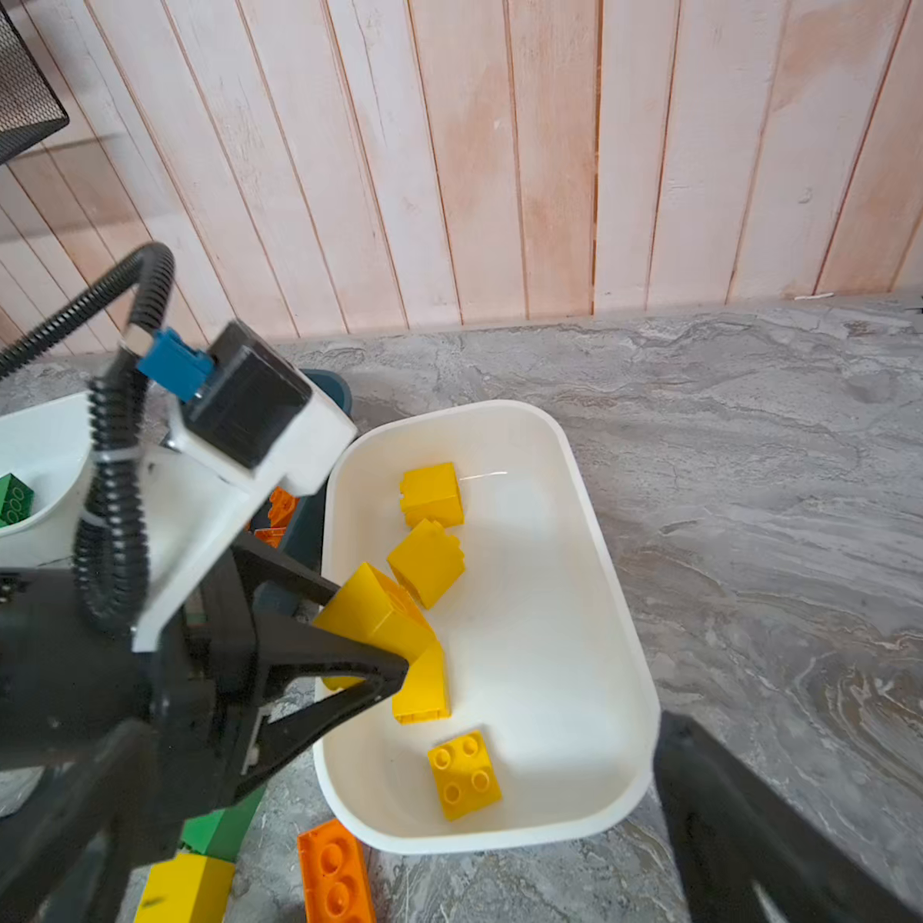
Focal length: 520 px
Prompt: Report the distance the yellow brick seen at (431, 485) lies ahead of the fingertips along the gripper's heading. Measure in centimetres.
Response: 26.7 cm

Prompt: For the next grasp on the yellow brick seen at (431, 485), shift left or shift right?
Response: right

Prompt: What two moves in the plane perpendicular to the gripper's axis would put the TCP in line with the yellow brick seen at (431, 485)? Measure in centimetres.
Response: 2.8 cm to the right; 10.4 cm down

